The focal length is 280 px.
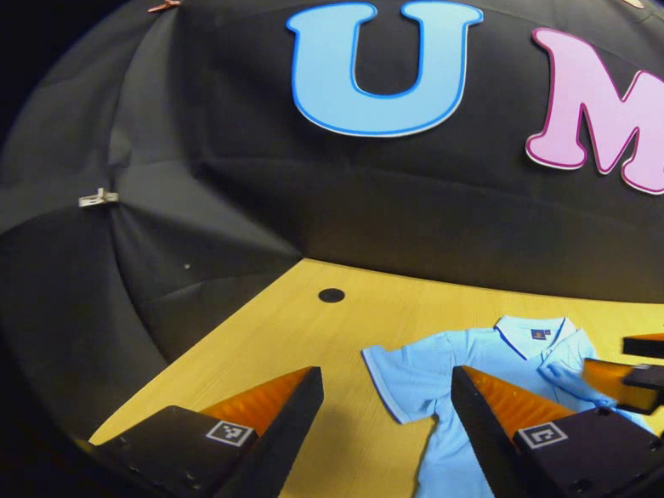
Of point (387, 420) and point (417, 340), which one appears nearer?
point (387, 420)

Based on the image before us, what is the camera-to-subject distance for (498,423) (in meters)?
0.068

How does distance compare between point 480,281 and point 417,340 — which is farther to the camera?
point 480,281

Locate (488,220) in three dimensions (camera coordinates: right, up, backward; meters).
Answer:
(0.262, 0.056, -0.411)

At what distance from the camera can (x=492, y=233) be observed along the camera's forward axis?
0.422m

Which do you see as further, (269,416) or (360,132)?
(360,132)

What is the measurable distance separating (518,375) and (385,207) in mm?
386

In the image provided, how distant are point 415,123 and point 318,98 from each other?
16.3cm

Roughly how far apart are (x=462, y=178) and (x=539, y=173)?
13.0 centimetres

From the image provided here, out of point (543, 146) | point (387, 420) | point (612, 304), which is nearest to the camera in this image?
point (387, 420)

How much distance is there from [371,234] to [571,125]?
430mm

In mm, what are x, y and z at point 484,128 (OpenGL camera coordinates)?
(214, 207, -326)

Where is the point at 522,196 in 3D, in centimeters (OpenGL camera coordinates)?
(30.1, 9.9, -35.9)

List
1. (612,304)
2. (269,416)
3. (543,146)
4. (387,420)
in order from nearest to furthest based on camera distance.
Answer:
(269,416) → (387,420) → (543,146) → (612,304)

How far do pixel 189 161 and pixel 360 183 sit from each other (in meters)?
0.389

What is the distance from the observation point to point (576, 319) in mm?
357

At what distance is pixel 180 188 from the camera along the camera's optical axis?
0.531 meters

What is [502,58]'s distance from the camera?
0.252m

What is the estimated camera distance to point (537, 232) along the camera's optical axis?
1.251 feet

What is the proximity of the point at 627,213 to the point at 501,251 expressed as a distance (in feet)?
0.933

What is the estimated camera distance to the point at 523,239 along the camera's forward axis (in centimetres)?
40.1

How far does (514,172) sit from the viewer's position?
0.343 metres

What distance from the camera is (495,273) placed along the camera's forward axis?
0.470 m
